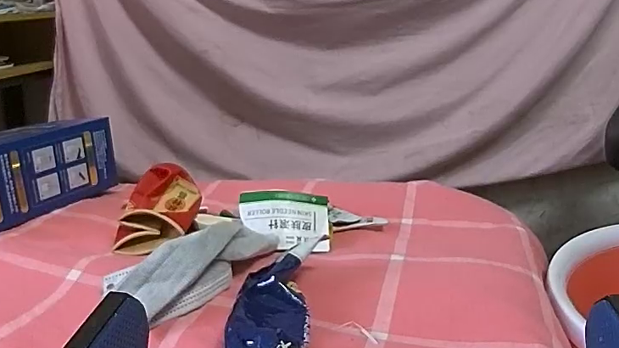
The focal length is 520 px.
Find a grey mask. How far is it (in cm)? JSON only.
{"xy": [190, 271], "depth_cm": 27.0}
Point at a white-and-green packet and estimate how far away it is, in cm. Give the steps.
Position in the image: (283, 220)
Edge pixels: (239, 218), (329, 222)
Size in pixels = √((329 - 239)² + (222 - 218)²) = 90 px
Real size ≈ 6.9 cm
Distance = focal length · real size / size in pixels = 520 · 6.9 / 90 = 39.9 cm
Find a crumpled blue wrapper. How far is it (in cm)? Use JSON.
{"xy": [266, 334], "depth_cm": 22.1}
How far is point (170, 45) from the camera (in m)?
1.197
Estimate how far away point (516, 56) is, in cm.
115.6
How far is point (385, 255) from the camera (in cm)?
36.3
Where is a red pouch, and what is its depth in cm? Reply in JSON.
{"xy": [160, 216], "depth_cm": 35.8}
